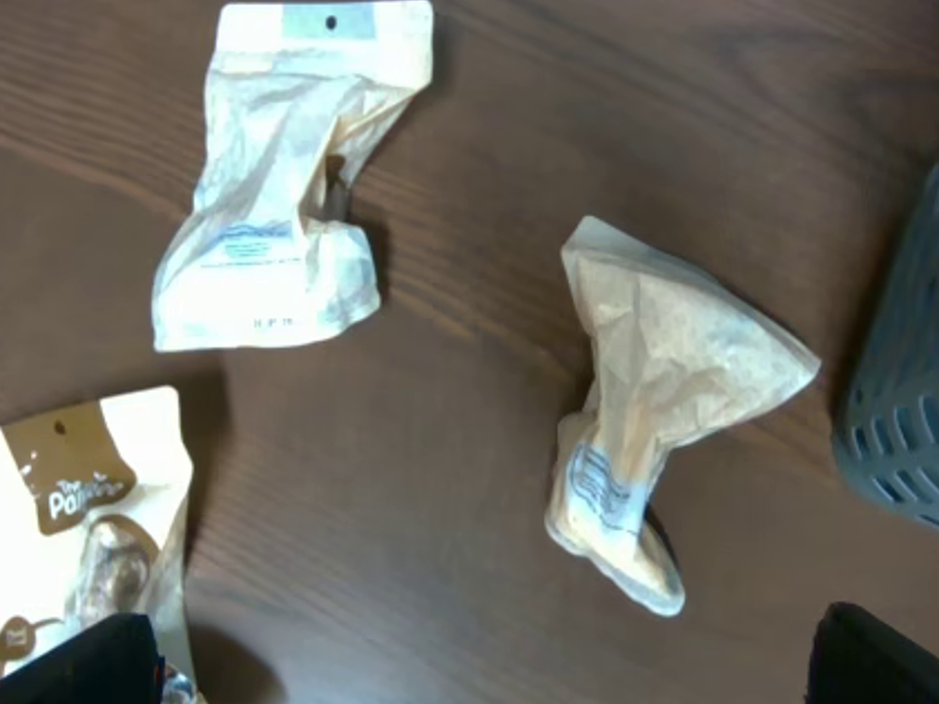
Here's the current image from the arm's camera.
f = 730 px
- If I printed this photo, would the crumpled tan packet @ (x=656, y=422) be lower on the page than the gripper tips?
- No.
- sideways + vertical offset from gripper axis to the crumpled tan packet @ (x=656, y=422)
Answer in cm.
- Move the gripper 11.0 centimetres right and 9.8 centimetres down.
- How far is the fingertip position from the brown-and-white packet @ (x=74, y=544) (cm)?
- Around 35.6 centimetres to the brown-and-white packet @ (x=74, y=544).
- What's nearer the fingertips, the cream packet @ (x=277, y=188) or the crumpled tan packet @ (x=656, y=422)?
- The crumpled tan packet is the nearer one.
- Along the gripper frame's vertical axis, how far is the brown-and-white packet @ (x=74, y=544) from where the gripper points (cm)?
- It's 16.9 centimetres down.
